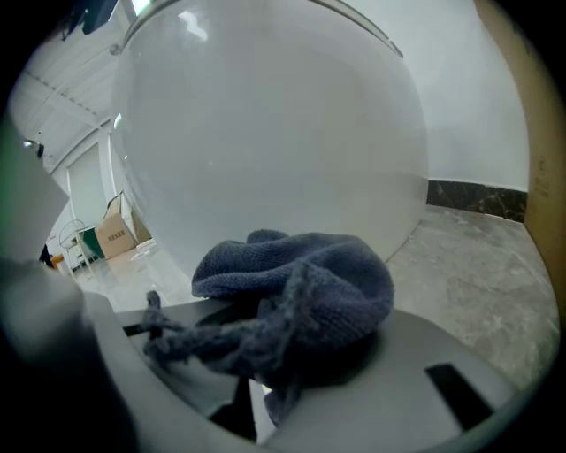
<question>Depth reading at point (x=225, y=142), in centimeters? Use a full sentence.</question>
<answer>Seen from the camera, point (x=225, y=142) lies at a depth of 26.6 centimeters.</answer>
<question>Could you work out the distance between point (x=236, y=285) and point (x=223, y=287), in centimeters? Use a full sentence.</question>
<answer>A straight line from point (x=236, y=285) to point (x=223, y=287) would be 1.0 centimeters long.</answer>
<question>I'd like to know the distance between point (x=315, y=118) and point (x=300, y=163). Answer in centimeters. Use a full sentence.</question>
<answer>Point (x=315, y=118) and point (x=300, y=163) are 13.3 centimeters apart.</answer>
